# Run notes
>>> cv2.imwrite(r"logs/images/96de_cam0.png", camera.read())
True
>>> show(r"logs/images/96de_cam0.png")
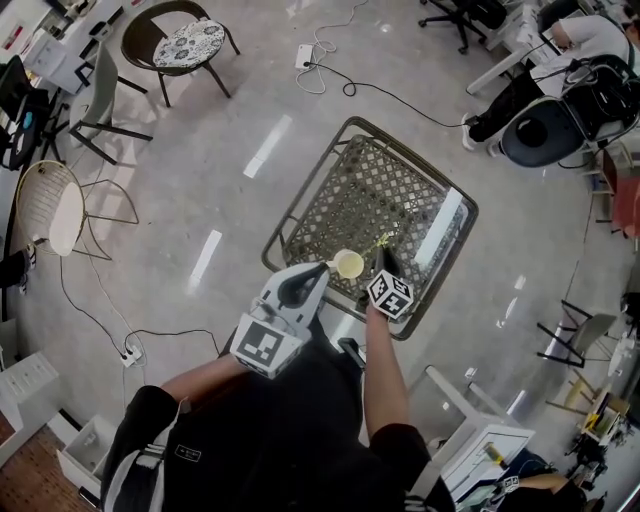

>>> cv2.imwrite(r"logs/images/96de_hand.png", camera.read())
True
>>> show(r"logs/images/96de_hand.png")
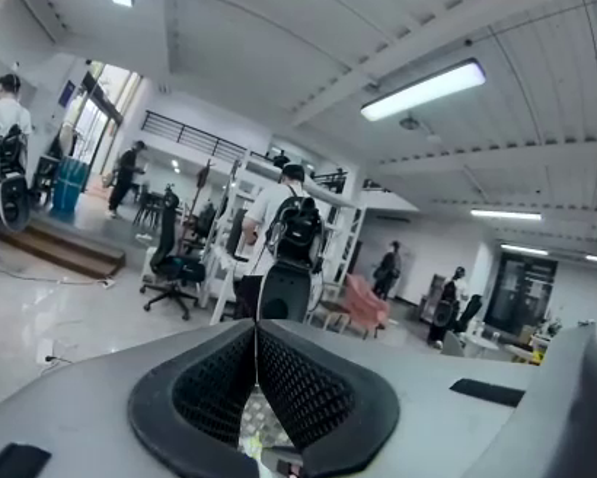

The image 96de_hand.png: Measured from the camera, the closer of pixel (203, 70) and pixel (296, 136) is pixel (203, 70).
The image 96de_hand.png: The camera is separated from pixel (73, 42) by 1.3 m.
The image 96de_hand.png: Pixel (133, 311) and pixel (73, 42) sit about 3.8 m from each other.
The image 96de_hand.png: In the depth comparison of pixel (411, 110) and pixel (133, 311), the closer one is pixel (133, 311).
